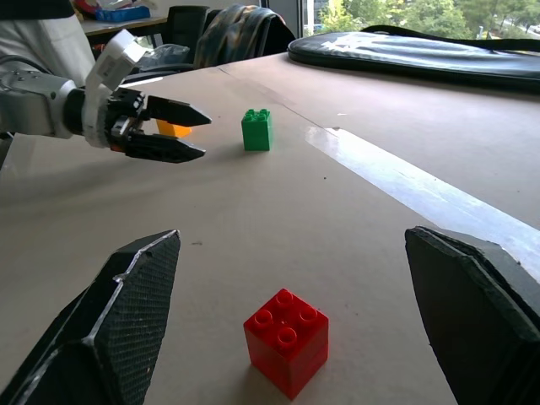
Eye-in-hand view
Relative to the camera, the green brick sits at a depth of 379mm.
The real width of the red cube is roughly 44mm.
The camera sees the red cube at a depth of 158mm.
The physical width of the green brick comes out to 33mm.
